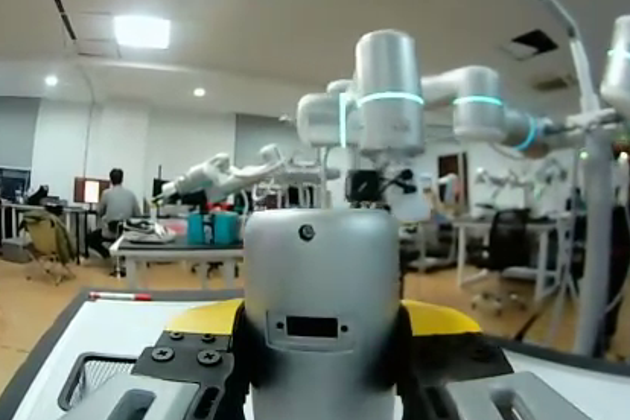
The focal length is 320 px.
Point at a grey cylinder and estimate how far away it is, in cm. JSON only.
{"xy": [387, 69], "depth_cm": 44.1}
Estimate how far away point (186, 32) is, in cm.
288.3
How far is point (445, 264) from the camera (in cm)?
424.4
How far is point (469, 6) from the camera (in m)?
2.363
